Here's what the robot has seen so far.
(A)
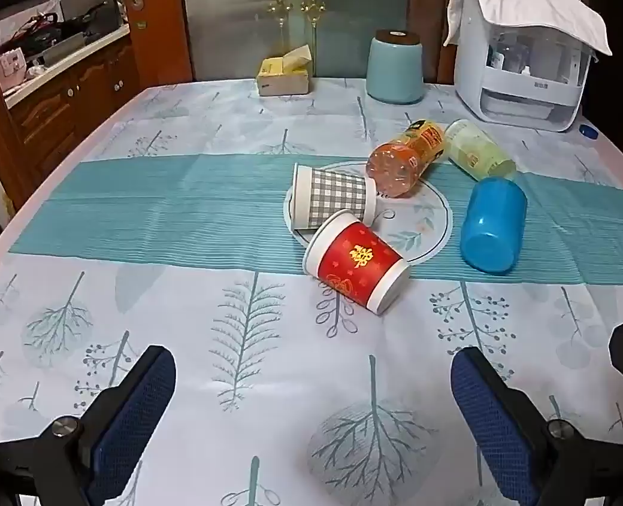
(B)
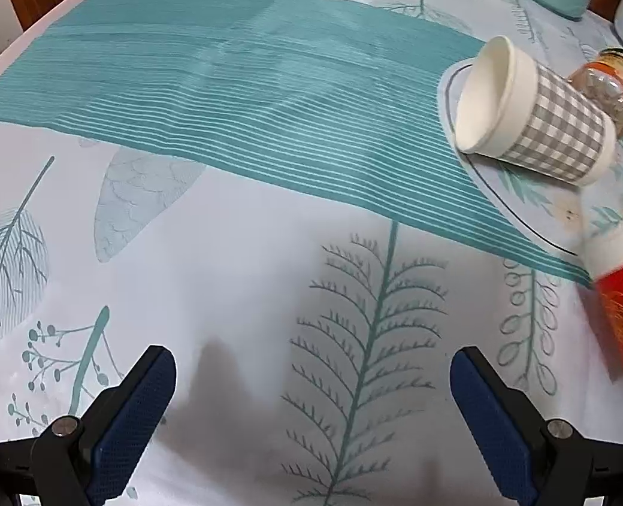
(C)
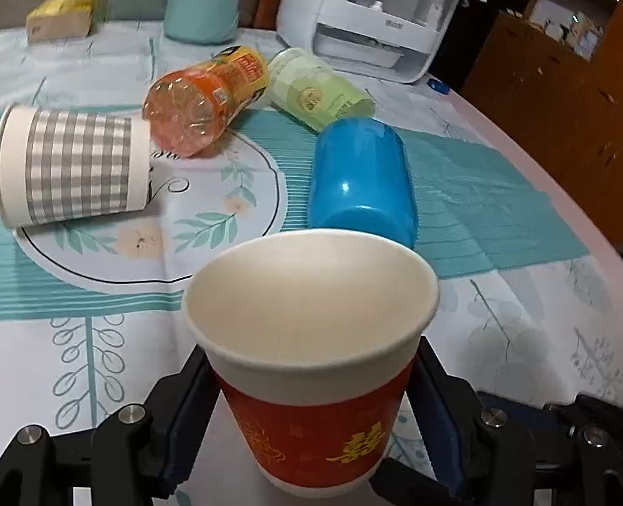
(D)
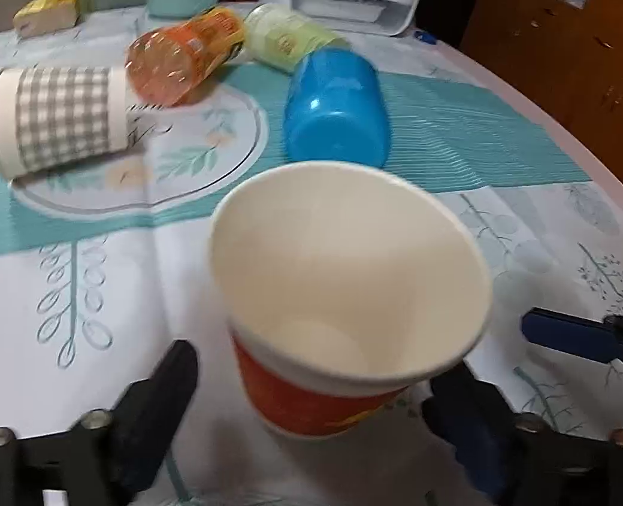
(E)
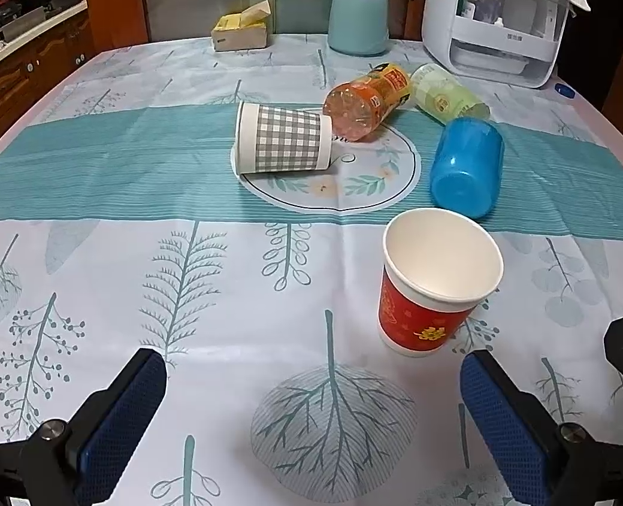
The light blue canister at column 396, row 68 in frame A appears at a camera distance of 61 cm.
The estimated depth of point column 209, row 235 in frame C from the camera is 21 cm.
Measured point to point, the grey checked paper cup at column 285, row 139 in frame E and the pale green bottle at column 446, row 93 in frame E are 23 cm apart.
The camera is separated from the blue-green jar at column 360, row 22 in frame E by 55 cm.
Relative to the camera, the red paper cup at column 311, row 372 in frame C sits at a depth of 7 cm.
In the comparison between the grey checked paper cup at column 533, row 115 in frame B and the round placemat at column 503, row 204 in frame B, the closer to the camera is the grey checked paper cup.
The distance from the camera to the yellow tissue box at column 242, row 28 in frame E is 58 cm.
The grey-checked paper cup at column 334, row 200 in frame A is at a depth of 36 cm.
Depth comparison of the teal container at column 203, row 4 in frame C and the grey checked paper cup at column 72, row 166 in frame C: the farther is the teal container.
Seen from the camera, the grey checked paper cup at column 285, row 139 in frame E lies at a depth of 31 cm.
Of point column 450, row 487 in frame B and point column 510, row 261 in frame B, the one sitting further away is point column 510, row 261 in frame B.
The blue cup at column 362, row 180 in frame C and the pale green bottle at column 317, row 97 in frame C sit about 15 cm from each other.
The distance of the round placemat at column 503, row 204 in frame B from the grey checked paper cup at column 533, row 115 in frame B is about 6 cm.
